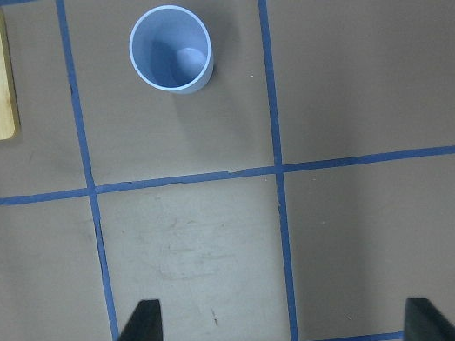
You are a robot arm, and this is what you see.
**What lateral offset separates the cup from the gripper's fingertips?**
Left: 4.6 inches.

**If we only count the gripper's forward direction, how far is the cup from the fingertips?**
14.2 inches.

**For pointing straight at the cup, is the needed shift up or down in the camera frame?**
Up.

